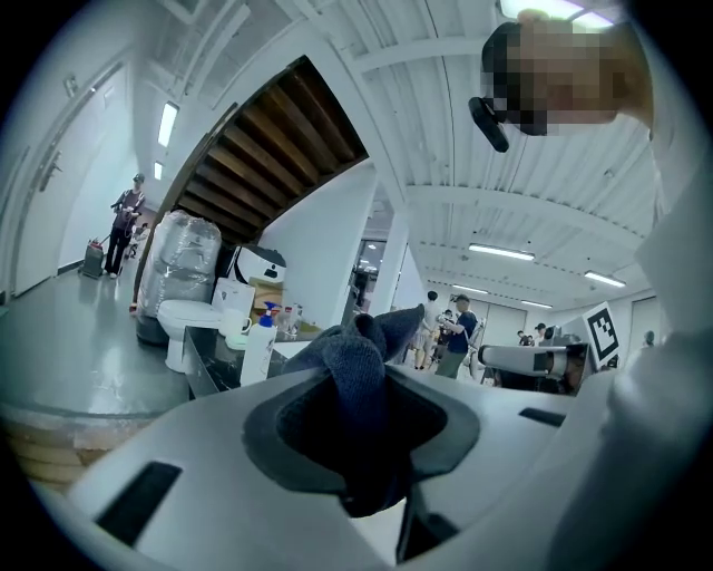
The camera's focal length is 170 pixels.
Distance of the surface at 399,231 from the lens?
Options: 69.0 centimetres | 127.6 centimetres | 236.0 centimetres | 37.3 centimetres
236.0 centimetres

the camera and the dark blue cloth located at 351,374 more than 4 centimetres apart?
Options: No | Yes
Yes

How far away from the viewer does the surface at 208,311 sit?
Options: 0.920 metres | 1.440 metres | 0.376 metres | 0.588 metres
0.920 metres

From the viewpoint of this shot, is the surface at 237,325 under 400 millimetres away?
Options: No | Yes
No

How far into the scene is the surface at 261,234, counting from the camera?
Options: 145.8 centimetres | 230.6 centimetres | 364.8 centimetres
230.6 centimetres

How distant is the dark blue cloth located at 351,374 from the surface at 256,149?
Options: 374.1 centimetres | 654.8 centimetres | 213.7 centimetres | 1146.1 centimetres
213.7 centimetres

